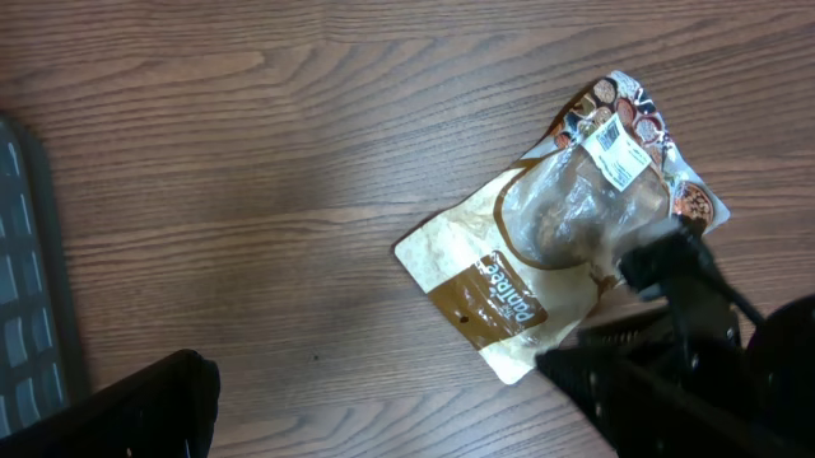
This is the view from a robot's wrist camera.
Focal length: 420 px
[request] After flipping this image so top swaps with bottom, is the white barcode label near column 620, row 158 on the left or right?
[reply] Right
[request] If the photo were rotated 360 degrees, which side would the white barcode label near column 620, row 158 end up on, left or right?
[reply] Right
